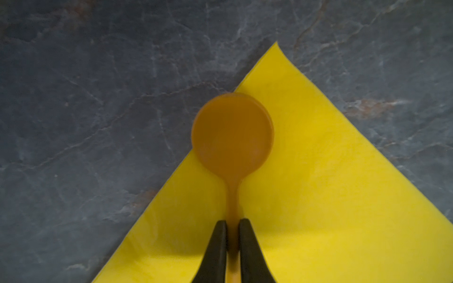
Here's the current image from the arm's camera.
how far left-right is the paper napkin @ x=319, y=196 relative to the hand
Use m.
0.056 meters right
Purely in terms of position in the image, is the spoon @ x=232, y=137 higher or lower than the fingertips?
higher
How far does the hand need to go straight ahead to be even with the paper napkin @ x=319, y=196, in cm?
about 1.2 centimeters
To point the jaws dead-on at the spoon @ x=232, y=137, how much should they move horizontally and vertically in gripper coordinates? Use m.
0.003 meters right, then 0.053 meters up
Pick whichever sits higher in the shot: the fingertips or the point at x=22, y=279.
the fingertips
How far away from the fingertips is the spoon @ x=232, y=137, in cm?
about 5.4 centimeters
